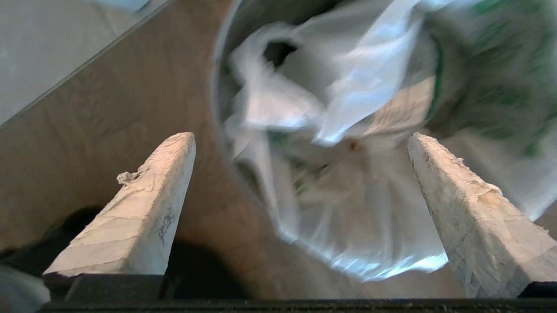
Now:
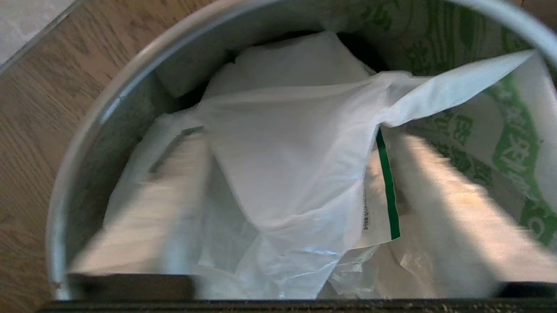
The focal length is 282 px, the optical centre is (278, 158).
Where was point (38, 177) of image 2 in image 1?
[165, 90]
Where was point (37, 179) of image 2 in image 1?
[164, 92]
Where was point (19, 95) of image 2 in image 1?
[170, 26]
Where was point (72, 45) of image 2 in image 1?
out of view
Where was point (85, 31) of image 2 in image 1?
out of view
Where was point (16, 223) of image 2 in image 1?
[143, 122]
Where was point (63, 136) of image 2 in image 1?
[189, 63]
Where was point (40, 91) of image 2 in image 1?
[184, 25]
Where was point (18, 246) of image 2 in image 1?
[139, 140]
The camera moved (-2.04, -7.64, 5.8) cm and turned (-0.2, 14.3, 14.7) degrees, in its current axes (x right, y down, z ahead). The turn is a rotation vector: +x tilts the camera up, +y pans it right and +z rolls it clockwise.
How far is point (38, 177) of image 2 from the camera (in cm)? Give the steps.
In image 1: (165, 90)
Lens distortion: small
Without the rotation = (165, 90) rotated by (0.2, -14.3, -14.7) degrees = (56, 124)
Disparity in y = 124 - 177 = -53 px
Pixels from centre = 124 - 158 = -34 px
Depth = (focal length × move down - pixels from centre × move ahead) / disparity = (282 × (-7.64) - (-34) × 5.8) / (-53) = (-2154.48 - (-197.2)) / (-53) = -1957.28 / (-53) = 36.9 cm
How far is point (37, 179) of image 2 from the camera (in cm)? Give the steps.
In image 1: (164, 92)
Lens distortion: small
Without the rotation = (164, 92) rotated by (0.2, -14.3, -14.7) degrees = (55, 126)
Disparity in y = 126 - 179 = -53 px
Pixels from centre = 126 - 158 = -32 px
Depth = (focal length × move down - pixels from centre × move ahead) / disparity = (282 × (-7.64) - (-32) × 5.8) / (-53) = (-2154.48 - (-185.6)) / (-53) = -1968.88 / (-53) = 37.1 cm
